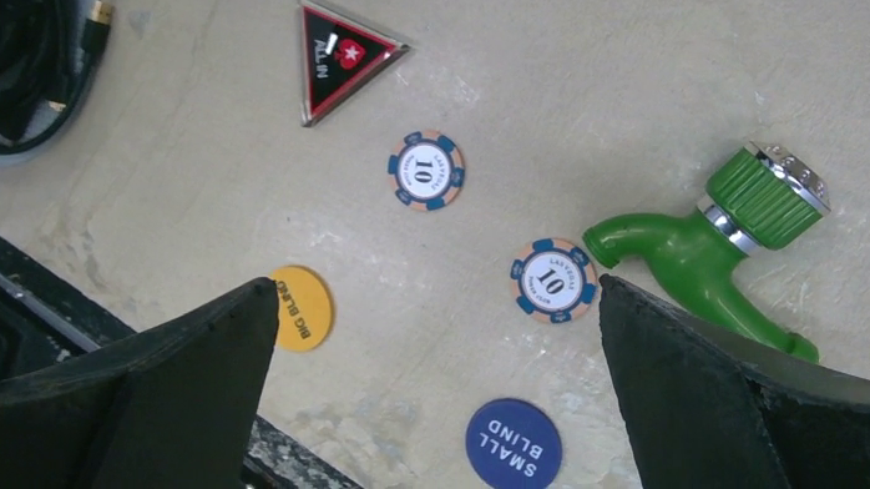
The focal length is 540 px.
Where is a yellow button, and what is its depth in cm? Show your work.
Position in the image: (305, 305)
Edge pixels: (299, 268), (307, 350)
Apparent span = sqrt((307 - 299)^2 + (350 - 268)^2) = 82 px
Real span: about 4.6 cm
Distance = focal length * real span / apparent span = 540 * 4.6 / 82 = 30.3 cm
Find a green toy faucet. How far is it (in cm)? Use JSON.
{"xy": [764, 202], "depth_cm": 19.6}
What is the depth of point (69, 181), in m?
0.355
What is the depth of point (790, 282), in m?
0.226
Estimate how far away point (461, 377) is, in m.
0.274
